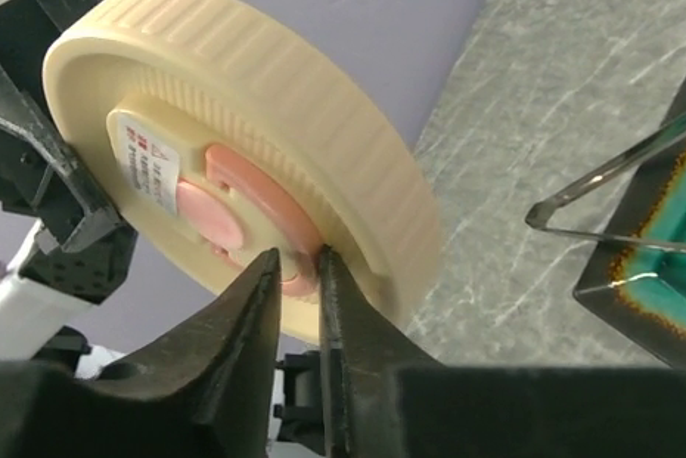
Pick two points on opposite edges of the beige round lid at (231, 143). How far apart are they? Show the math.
Real size ~ 9.9 cm
Edges: (86, 16), (416, 305)
Size in pixels = sqrt((416 - 86)**2 + (305 - 16)**2) = 439 px
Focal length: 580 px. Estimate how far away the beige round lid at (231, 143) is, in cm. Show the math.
Depth = focal length * real size / size in pixels = 580 * 9.9 / 439 = 13.1 cm
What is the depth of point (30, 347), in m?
0.45
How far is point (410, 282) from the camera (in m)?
0.13
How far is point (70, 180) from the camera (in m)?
0.16
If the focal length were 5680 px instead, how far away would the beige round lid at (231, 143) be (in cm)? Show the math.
Depth = focal length * real size / size in pixels = 5680 * 9.9 / 439 = 128.1 cm
